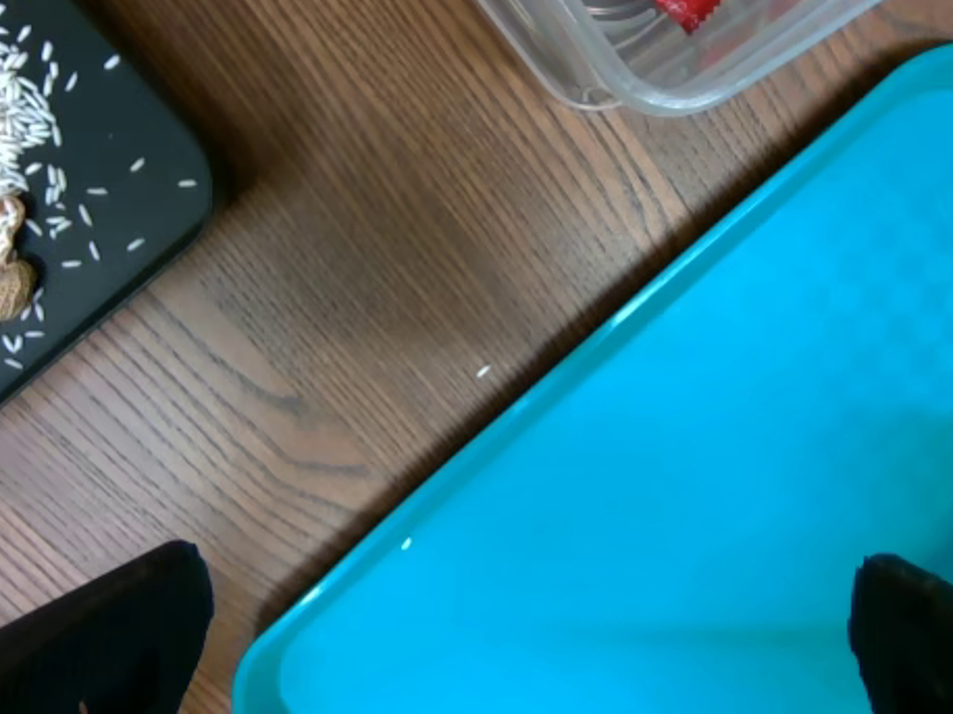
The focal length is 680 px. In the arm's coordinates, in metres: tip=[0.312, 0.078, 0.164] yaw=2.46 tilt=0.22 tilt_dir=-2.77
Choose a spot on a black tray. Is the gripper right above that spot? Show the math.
Black tray: pixel (138, 194)
Going straight down, the gripper lands at: (482, 313)
Offset right in the image: about -0.118 m
Offset up in the image: about 0.044 m
Image right, in the arm's axes = (cos(yaw), sin(yaw)) = (cos(2.46), sin(2.46)) = (-0.777, 0.630)
Image up, in the arm's axes = (-sin(yaw), cos(yaw)) = (-0.630, -0.777)
Move = offset right * image right + offset up * image up = -0.118 * (-0.777, 0.630) + 0.044 * (-0.630, -0.777) = (0.064, -0.109) m
New position = tip + move = (0.312, 0.078) + (0.064, -0.109) = (0.376, -0.031) m
Distance to move = sqrt(0.064^2 + (-0.109)^2) = 0.126 m
Lined up (within 0.02 m)? 0.126 >= 0.02, so no
